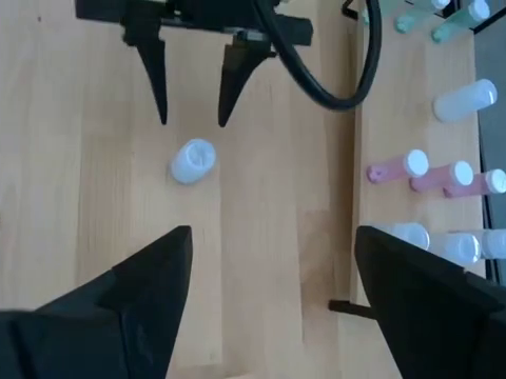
In a y-up frame laid over the photo, is the y component of the offset vector from the white ribbed cap at (461, 167) toward the white bottle at (459, 103) negative or positive?
Positive.
Seen from the wrist camera, if a straight sideways move brings the gripper against the white ribbed cap at (461, 167), which side of the white ribbed cap at (461, 167), left or right, stays untouched?
Right.
Someone facing the camera is told to glance toward the white ribbed cap at (461, 167). With 12 o'clock straight ahead, should they glance nearer 9 o'clock or 3 o'clock?
9 o'clock.
Gripper yanks the white bottle at (459, 103) sideways, camera view: which way does it go, left or right?
Left.
